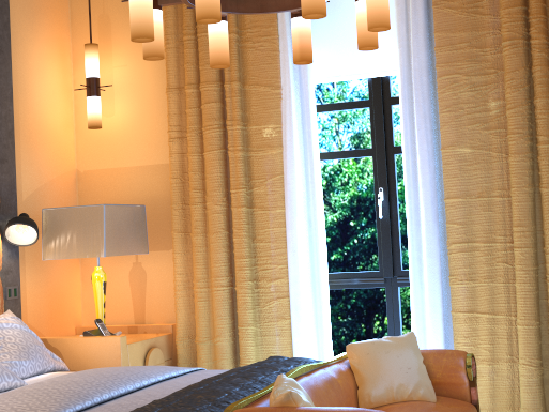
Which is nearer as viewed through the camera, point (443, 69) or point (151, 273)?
point (443, 69)

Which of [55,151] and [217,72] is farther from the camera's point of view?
[55,151]

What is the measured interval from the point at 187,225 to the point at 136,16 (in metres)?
2.43

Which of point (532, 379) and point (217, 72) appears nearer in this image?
point (532, 379)

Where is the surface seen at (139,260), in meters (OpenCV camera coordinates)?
(-0.85, 0.35, 6.07)

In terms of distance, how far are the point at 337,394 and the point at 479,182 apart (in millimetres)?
1648

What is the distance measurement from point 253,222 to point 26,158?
4.67 feet

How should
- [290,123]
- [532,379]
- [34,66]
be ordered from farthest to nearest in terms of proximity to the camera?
[34,66], [290,123], [532,379]

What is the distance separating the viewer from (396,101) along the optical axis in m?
5.71

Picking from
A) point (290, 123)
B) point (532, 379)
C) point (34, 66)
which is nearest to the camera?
point (532, 379)

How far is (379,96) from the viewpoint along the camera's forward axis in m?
5.73

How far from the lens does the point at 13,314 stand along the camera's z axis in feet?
17.4

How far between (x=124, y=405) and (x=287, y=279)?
6.09 feet

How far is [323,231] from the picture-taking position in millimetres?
5560

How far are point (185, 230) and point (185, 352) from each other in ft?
2.40

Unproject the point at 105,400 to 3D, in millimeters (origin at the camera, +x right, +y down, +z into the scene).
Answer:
(-706, 814, 4018)

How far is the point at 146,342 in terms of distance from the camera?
5570 mm

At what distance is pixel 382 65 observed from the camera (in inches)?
225

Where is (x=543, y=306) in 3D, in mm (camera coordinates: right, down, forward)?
(1428, 534, 5011)

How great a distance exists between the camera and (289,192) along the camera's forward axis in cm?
552

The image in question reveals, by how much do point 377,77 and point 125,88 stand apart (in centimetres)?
163

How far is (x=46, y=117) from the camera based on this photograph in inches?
235

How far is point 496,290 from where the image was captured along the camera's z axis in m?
5.11
